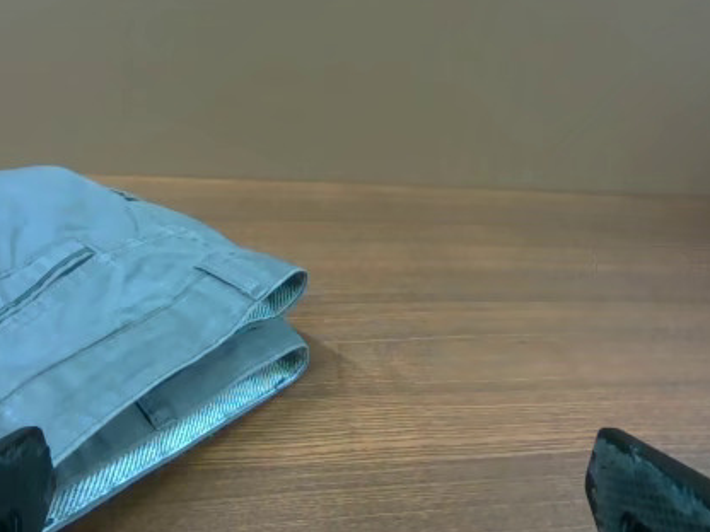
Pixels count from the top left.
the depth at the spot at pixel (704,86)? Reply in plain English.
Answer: Roughly 63.8cm from the viewpoint.
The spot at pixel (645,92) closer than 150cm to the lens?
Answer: yes
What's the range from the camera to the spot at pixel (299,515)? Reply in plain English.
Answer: That's 28.0cm.
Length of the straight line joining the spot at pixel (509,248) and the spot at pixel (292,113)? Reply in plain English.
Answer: Best guess: 26.2cm.
